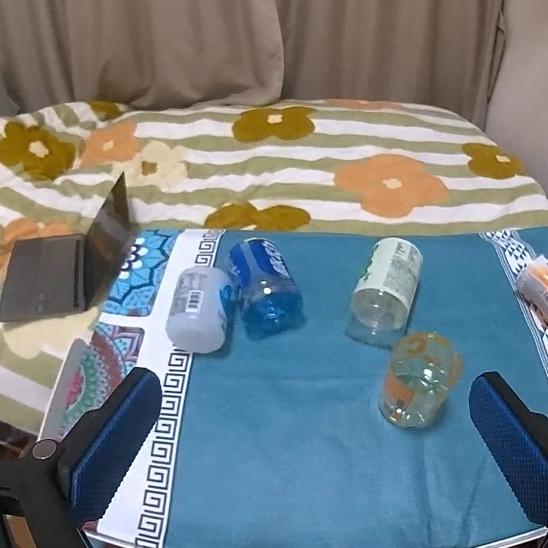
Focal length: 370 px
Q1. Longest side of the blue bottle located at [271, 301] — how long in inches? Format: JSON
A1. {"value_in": 4.2}

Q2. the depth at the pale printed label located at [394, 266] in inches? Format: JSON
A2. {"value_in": 14.7}

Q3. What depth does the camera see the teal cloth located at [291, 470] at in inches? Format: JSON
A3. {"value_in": 11.2}

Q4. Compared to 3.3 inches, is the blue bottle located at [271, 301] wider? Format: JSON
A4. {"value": false}

